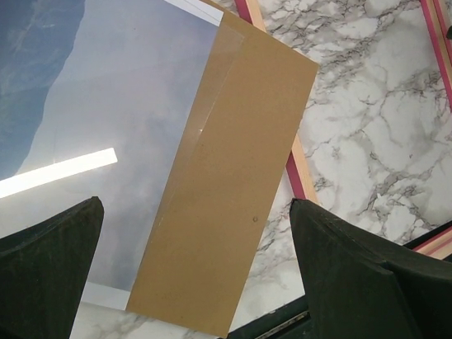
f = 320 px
length the brown backing board at (x=218, y=200) please
Use centimeters. Just the number.
31
